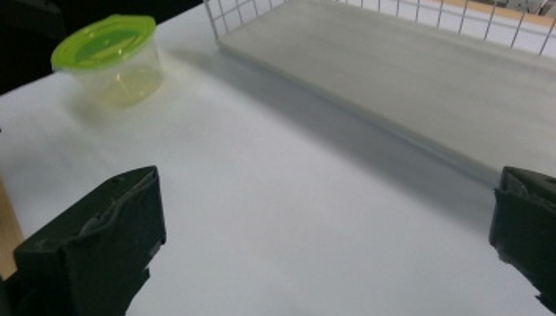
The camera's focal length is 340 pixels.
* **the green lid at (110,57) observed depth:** 337 mm
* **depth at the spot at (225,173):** 289 mm
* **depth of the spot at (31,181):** 326 mm
